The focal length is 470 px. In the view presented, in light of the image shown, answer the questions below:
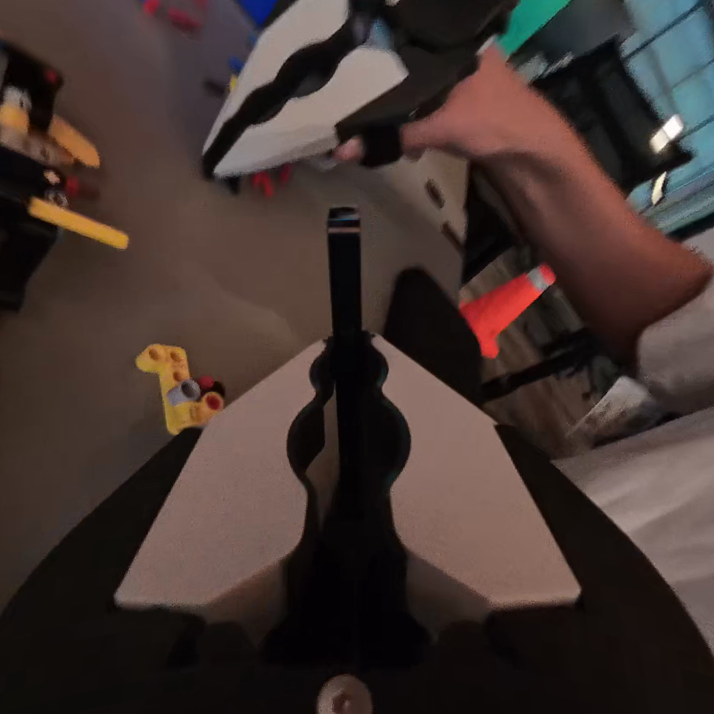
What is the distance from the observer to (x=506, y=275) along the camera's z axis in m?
3.61

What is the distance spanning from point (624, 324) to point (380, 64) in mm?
264

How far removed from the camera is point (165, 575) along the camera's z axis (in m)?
0.07

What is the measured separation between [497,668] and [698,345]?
0.35 metres

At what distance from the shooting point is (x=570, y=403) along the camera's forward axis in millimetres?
3365

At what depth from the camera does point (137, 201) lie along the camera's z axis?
0.650 ft

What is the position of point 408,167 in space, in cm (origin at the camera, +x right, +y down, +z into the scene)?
(5.5, -20.1, 51.4)

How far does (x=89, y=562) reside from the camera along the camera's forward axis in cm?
6.7

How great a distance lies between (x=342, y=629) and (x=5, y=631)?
12.8cm

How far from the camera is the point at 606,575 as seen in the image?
0.07 m

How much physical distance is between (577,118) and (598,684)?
1.38 m

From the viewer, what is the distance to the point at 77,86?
0.20m

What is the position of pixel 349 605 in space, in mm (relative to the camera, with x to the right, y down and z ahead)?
(-3, 93, 169)

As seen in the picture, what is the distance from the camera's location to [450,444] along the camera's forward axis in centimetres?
9.0

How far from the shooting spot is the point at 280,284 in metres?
0.25

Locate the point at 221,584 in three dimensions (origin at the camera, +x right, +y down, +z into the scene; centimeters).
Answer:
(-1.9, 3.2, 6.4)
